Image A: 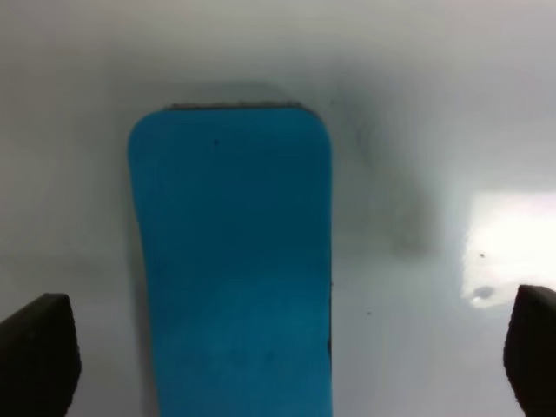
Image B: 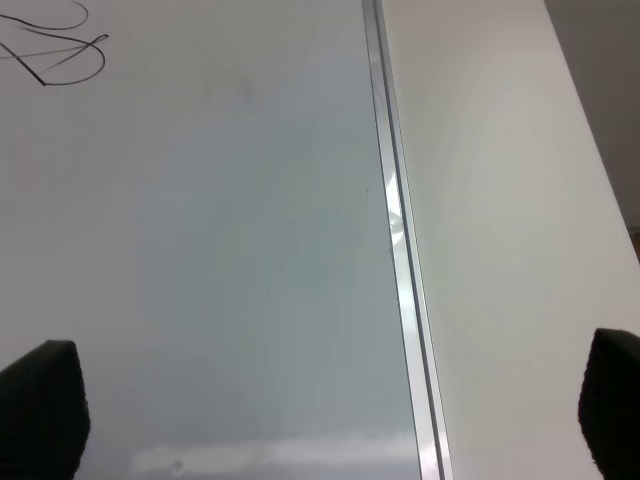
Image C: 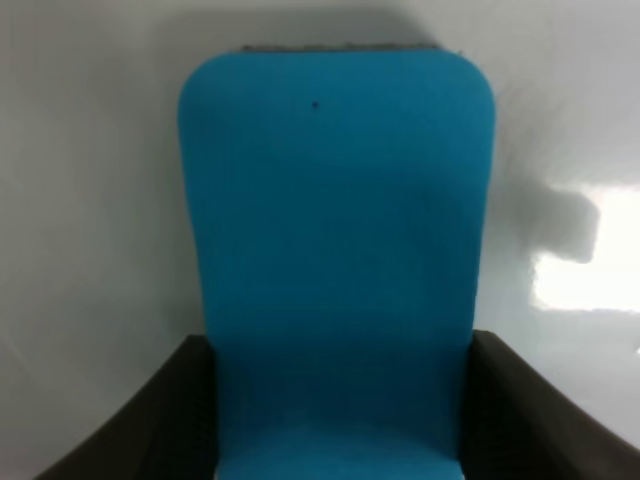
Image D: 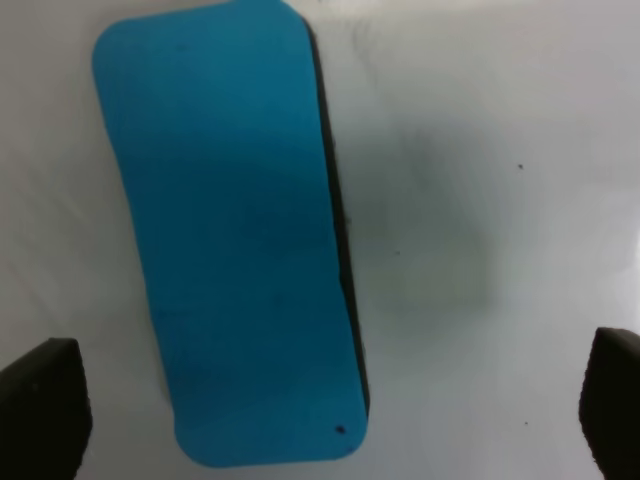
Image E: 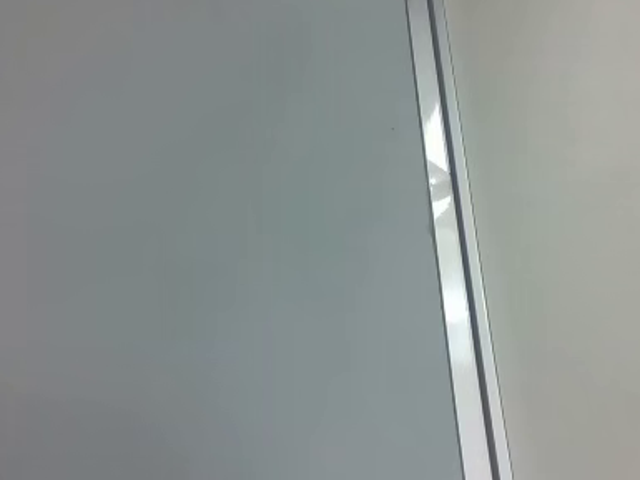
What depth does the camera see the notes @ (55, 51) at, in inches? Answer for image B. 20.9 inches
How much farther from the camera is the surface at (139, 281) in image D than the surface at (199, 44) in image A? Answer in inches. 1.8 inches
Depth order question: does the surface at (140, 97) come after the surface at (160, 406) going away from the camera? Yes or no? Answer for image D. No
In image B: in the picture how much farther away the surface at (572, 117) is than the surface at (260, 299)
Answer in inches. 3.7 inches
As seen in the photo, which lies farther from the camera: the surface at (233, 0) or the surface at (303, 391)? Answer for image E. The surface at (233, 0)
